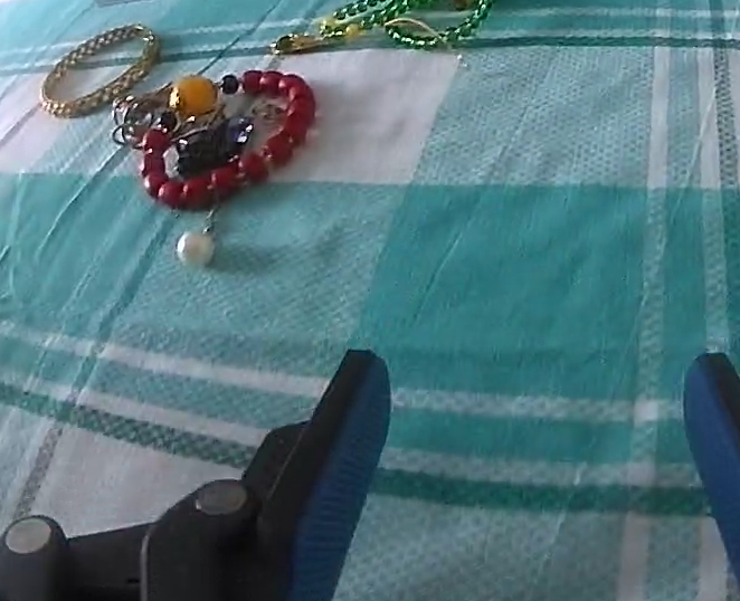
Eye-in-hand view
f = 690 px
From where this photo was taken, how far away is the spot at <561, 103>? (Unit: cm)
around 22 centimeters

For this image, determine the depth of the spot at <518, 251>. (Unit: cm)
around 18 centimeters

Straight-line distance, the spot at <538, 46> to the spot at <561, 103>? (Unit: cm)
around 4 centimeters

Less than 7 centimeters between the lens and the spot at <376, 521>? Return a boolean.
false

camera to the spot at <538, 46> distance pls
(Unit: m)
around 0.24 meters

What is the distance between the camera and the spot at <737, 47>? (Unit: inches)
around 8 inches

